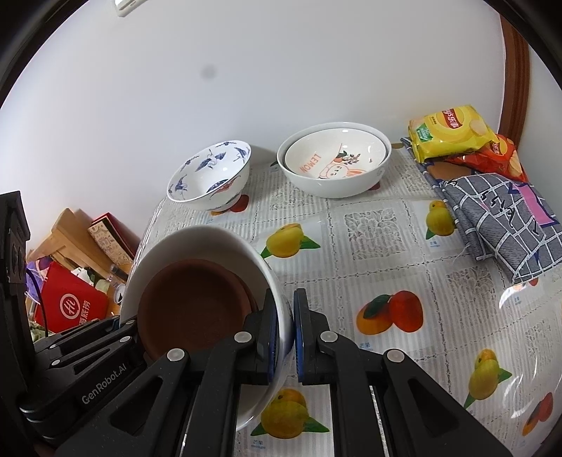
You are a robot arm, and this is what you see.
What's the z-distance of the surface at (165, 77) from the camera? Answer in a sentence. The depth is 29.6 centimeters.
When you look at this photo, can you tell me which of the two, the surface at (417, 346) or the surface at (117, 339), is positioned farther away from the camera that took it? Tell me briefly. Looks like the surface at (417, 346).
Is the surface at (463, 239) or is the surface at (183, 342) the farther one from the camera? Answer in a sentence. The surface at (463, 239) is the farther one.
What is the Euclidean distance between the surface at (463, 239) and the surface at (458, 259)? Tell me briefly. 3.6 centimeters
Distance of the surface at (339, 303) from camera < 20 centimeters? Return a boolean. False
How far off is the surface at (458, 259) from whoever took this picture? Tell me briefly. About 22.7 centimeters.
